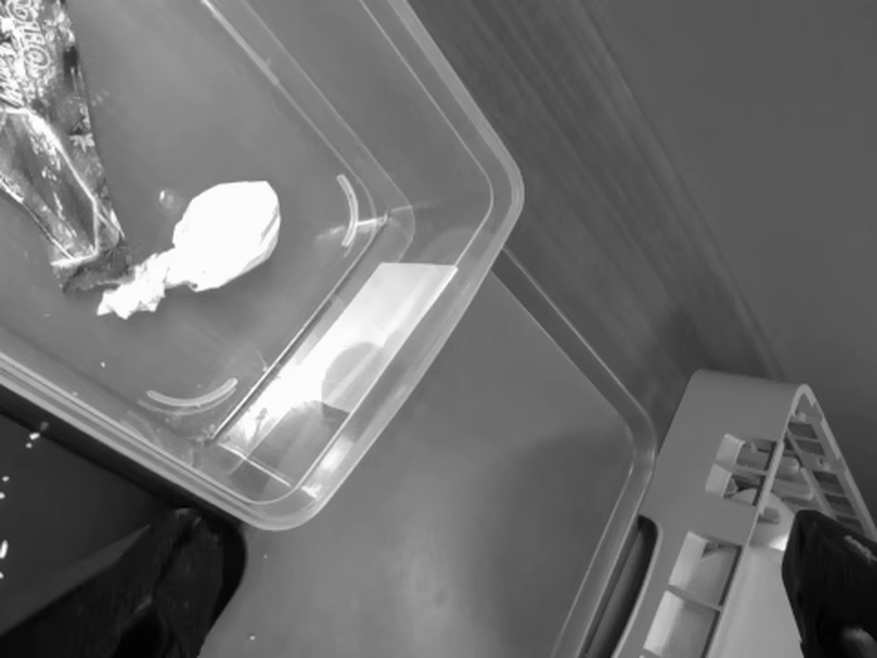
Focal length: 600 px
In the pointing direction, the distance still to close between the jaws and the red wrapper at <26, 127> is 16 centimetres.
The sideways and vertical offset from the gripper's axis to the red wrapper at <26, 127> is 18 centimetres left and 4 centimetres up.
